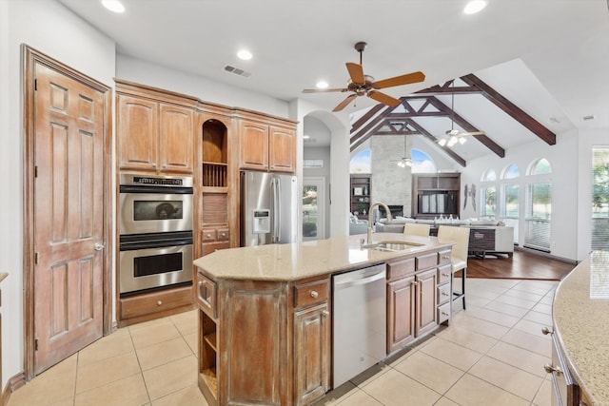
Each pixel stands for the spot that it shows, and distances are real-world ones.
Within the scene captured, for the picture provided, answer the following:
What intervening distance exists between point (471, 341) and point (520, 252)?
241 inches

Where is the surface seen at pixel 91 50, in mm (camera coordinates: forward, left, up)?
(2594, 2006, 1436)

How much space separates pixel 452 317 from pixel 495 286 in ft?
5.73

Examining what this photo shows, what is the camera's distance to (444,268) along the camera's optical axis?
282cm

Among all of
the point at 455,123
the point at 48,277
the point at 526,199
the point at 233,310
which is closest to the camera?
the point at 233,310

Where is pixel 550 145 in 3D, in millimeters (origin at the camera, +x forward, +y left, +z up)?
(6637, -5936, 1401)

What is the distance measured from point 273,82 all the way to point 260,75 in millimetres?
257

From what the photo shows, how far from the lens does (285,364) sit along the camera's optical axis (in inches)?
65.0

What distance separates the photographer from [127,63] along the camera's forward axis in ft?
10.5

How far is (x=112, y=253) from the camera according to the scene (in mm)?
2801

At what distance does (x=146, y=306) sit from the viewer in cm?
301

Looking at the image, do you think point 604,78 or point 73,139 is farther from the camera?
point 604,78

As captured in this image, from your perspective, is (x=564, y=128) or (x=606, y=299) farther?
(x=564, y=128)

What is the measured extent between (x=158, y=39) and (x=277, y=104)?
202 cm

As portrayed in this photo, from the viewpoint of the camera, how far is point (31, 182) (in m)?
2.06

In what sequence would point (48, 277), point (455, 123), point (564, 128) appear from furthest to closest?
1. point (455, 123)
2. point (564, 128)
3. point (48, 277)

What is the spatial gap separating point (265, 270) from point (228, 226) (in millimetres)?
2050

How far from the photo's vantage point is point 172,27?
2650 mm

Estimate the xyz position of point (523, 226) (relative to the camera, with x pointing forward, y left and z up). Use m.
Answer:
(7.67, -6.12, -0.66)

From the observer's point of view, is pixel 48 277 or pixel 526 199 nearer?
pixel 48 277

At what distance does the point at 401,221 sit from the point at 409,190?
5.09m

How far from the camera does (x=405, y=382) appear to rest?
2.06 meters

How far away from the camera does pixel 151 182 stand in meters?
3.03
